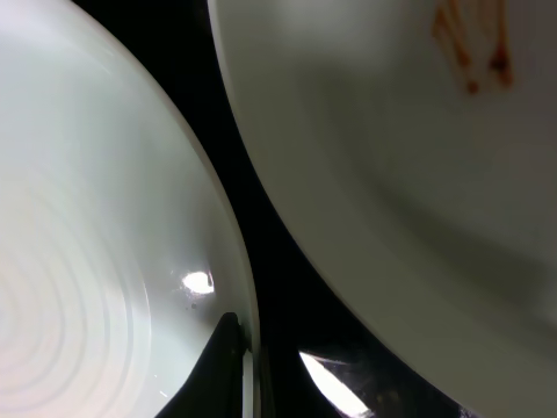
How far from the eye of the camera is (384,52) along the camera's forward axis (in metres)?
0.076

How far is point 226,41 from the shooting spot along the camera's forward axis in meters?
0.073

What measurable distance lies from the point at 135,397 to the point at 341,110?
9.5 centimetres

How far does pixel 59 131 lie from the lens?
0.087 meters

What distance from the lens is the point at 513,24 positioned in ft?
0.245

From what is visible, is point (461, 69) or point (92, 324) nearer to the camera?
point (461, 69)

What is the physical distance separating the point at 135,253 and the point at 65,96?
4.1 cm

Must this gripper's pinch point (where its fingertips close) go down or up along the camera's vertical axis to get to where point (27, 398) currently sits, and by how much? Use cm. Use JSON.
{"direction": "down", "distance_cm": 2.3}

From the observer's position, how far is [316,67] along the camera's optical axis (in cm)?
7.5

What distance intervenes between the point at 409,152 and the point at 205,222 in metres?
0.047

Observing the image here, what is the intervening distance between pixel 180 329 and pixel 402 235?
60 mm

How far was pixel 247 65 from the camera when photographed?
73 mm

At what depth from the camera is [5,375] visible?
0.347 ft

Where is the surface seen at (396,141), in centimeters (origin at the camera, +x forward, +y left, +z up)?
(7.9, -2.4, 1.4)

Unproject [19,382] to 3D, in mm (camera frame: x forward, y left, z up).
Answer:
(106, 78, -52)

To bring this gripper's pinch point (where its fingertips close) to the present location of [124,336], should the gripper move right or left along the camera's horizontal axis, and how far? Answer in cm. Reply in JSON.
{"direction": "left", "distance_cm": 3.4}

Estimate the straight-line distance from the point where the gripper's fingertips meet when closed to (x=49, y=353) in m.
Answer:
0.058

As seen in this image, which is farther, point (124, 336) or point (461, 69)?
point (124, 336)

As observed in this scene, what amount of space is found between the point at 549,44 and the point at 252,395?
97mm

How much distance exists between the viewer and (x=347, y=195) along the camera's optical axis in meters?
0.079

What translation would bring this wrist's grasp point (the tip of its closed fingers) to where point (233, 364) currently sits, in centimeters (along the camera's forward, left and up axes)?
(-2.2, 0.0, 0.4)

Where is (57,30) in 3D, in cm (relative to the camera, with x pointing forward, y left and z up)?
(8.2, 5.1, 4.1)

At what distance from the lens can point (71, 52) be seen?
0.272 ft

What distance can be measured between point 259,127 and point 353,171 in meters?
0.021

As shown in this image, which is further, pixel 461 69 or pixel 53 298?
pixel 53 298
